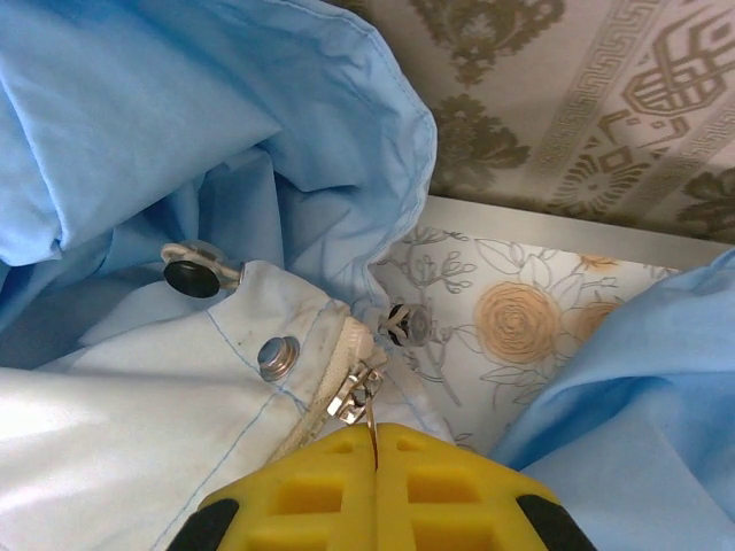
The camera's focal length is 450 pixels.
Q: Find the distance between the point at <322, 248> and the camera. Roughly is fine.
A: about 0.18 m
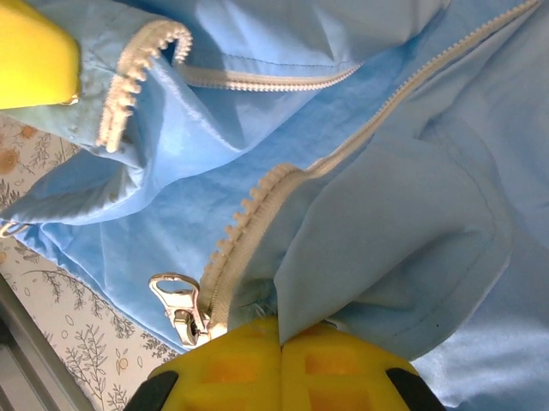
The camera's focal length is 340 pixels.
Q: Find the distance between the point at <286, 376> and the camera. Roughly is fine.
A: about 0.06 m
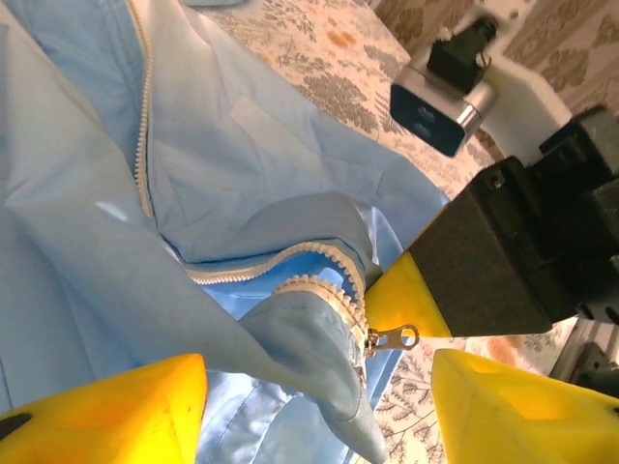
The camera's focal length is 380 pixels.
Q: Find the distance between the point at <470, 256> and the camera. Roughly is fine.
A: about 0.14 m
